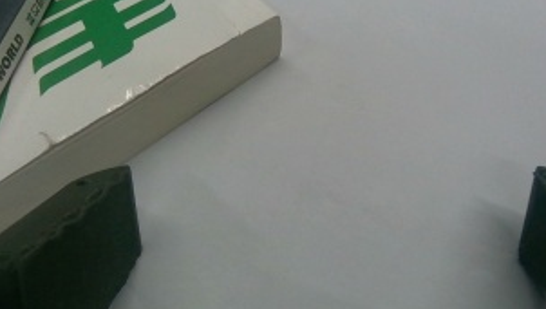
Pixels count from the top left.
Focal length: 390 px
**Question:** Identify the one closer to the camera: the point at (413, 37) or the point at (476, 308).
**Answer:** I'd say the point at (476, 308).

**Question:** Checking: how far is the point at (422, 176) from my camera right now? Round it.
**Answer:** 10 cm from the camera.

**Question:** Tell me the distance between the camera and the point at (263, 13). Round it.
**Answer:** I'd say 11 cm.

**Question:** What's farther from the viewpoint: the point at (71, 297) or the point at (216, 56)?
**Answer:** It would be the point at (216, 56).

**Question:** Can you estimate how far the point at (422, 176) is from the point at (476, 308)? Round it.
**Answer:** About 3 cm apart.

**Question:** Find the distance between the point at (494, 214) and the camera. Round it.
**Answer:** It's about 10 cm away.

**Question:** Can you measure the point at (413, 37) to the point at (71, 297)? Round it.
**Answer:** About 12 cm apart.

